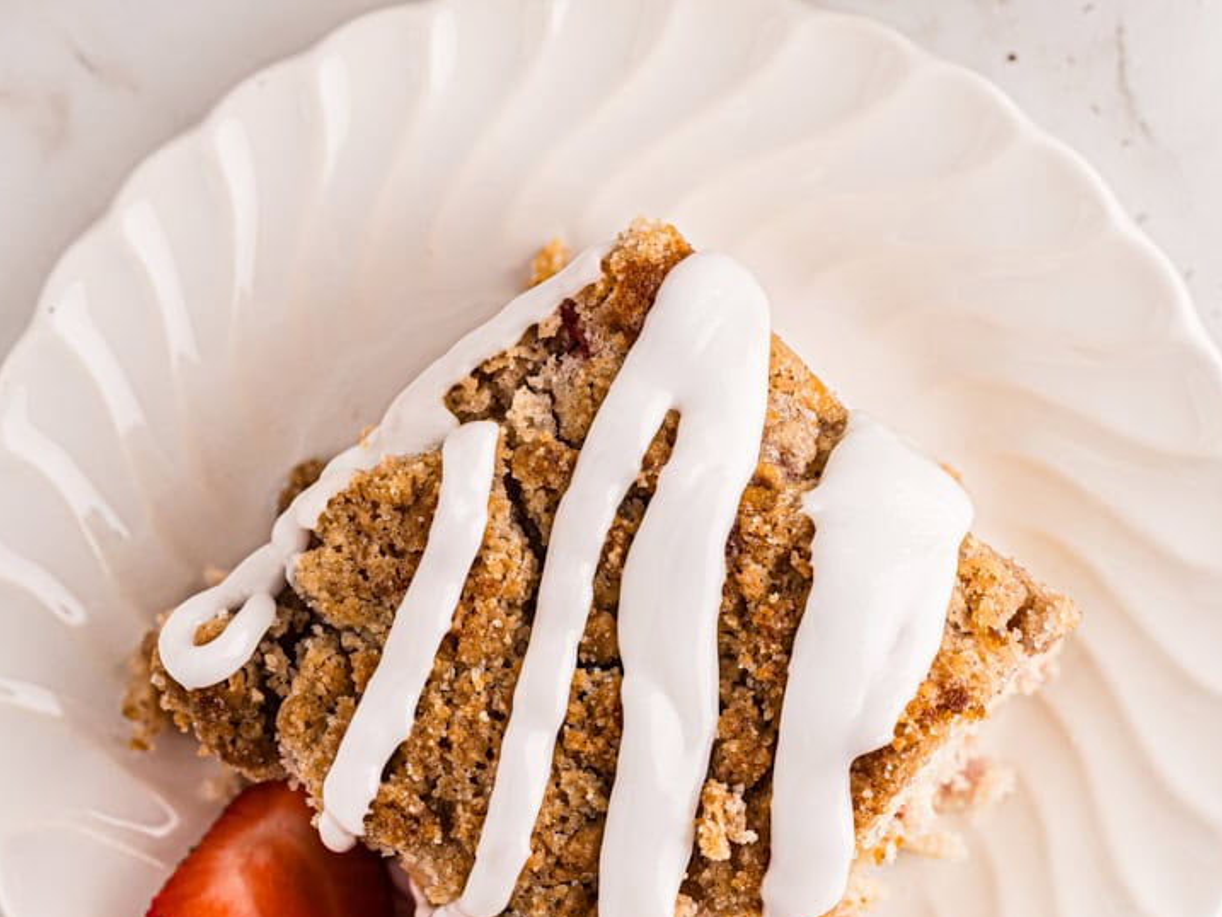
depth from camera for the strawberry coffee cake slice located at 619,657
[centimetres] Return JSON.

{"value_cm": 36.5}

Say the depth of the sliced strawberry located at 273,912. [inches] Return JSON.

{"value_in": 15.4}

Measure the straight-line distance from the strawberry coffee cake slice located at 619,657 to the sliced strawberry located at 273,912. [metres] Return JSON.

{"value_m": 0.063}

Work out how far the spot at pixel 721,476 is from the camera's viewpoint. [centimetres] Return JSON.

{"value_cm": 36.2}

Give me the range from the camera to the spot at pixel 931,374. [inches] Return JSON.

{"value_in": 16.1}

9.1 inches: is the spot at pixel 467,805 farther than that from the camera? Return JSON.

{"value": true}

